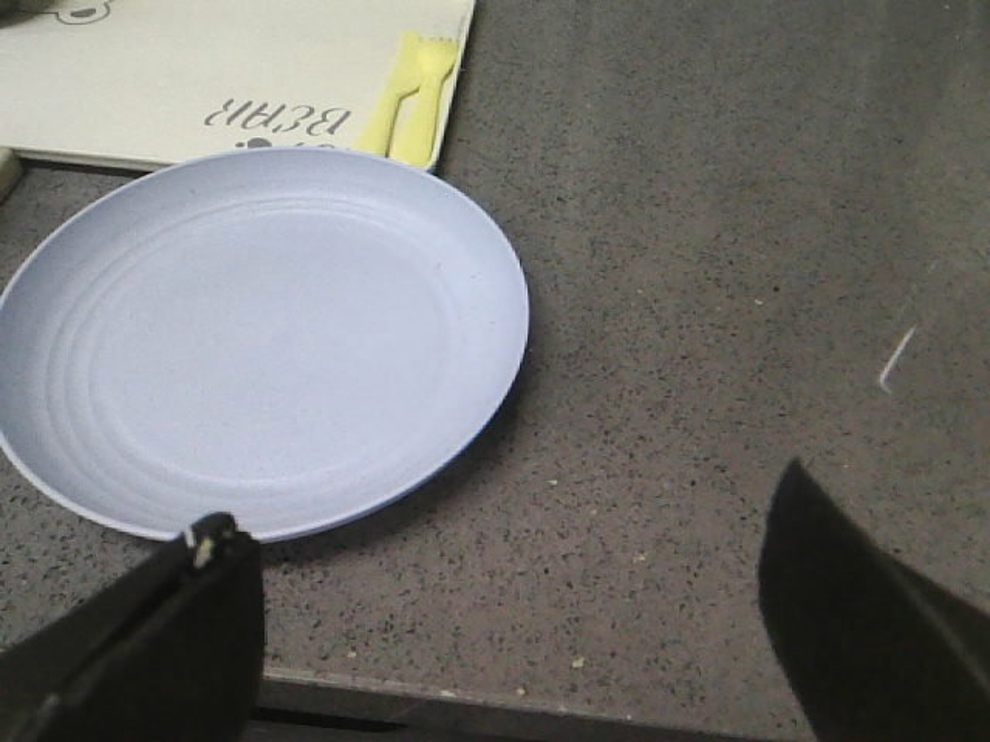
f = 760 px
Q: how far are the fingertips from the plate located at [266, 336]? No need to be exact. 0.27 metres
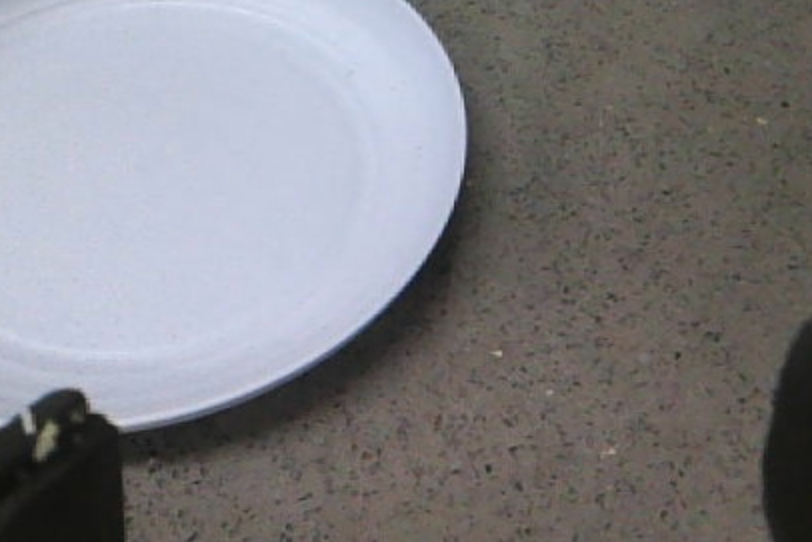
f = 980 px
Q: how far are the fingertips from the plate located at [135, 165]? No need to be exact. 0.27 metres
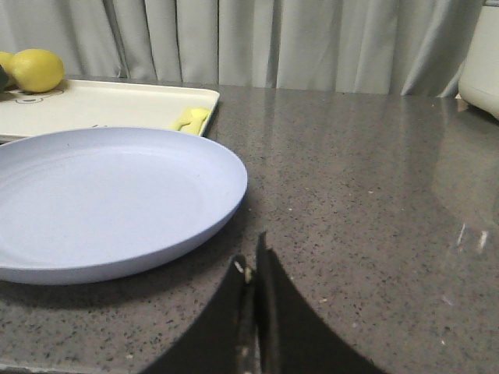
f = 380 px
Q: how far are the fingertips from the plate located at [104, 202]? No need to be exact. 0.24 metres
